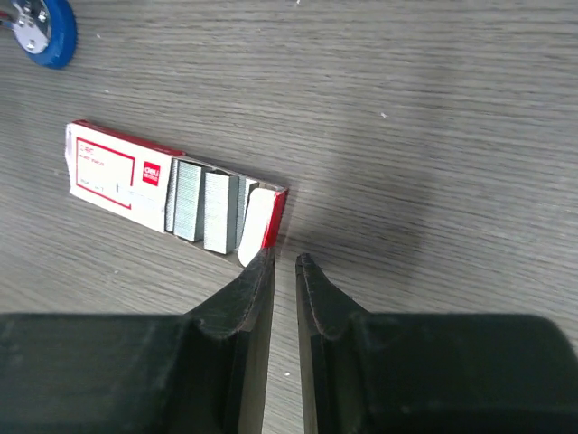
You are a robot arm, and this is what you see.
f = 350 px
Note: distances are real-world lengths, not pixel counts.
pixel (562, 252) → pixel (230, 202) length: 12.3 centimetres
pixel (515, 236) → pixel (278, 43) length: 11.2 centimetres
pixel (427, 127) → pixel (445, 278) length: 5.6 centimetres
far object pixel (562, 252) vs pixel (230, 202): pixel (230, 202)
